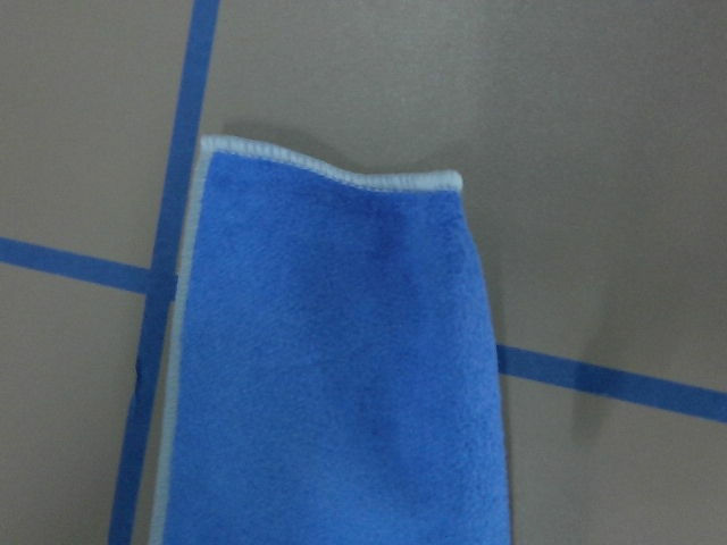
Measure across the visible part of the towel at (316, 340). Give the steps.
Actual size ≈ 11.8 cm
Opposite edges: (172, 340), (493, 340)
Size in pixels = 493 - 172 = 321 px
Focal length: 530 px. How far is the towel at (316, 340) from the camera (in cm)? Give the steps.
Distance = focal length * actual size / size in pixels = 530 * 11.8 / 321 = 19.5 cm
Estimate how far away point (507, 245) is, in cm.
18.0
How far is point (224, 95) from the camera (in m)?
0.190
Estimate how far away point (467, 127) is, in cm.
17.9
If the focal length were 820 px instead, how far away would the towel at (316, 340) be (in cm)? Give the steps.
Distance = focal length * actual size / size in pixels = 820 * 11.8 / 321 = 30.1 cm
